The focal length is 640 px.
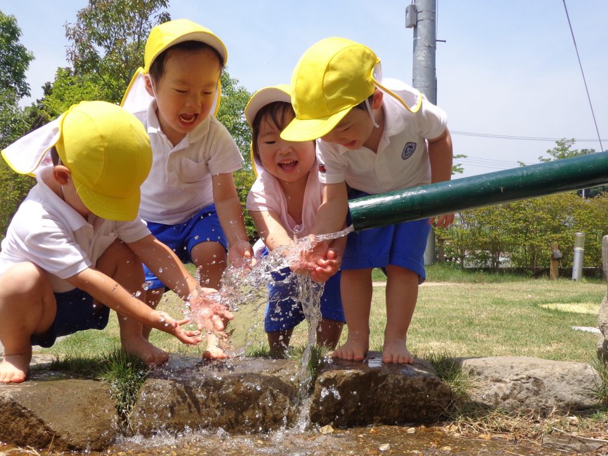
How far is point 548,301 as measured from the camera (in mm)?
6822

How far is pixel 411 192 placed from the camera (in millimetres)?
2318

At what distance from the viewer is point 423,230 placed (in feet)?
9.51

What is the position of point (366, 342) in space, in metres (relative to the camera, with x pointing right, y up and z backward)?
(0.27, -0.49, -2.74)

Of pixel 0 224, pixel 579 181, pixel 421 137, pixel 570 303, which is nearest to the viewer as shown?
pixel 579 181

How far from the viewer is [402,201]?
2313 mm

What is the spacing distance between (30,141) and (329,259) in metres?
1.30

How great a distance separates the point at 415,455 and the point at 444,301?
4803 millimetres

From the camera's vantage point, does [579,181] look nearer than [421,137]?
Yes

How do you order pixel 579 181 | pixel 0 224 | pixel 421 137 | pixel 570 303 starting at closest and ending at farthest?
pixel 579 181, pixel 421 137, pixel 570 303, pixel 0 224

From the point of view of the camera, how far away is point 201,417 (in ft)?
7.59

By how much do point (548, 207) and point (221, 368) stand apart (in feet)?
33.7

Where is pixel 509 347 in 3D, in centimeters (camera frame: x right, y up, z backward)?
(125, -73, -392)

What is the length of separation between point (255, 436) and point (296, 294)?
1.06 m

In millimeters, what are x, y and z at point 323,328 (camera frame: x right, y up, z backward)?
(101, -530, -3368)

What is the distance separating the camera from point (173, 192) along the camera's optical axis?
317 centimetres

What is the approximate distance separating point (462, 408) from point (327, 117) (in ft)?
4.10

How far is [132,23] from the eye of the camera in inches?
390

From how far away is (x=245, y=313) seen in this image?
2.88 m

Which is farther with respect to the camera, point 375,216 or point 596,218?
point 596,218

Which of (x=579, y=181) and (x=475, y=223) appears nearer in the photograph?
(x=579, y=181)

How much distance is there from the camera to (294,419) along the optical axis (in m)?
2.41

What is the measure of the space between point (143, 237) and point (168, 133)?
635mm
